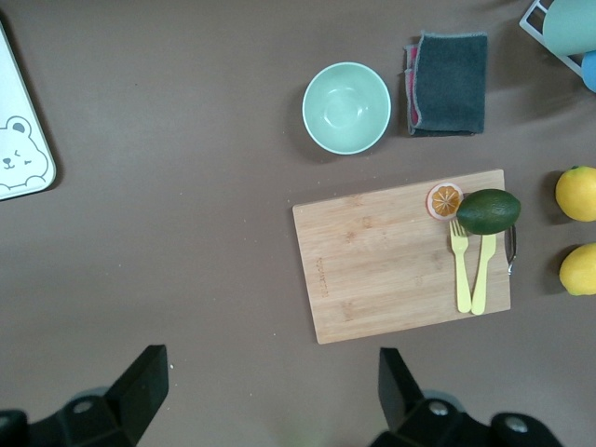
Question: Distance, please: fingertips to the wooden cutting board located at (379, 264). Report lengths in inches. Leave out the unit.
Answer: 17.1

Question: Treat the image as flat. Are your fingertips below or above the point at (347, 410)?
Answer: above

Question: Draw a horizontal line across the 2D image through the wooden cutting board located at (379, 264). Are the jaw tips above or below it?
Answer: below

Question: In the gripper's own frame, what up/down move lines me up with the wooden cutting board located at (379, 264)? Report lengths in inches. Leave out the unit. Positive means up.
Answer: -2.0

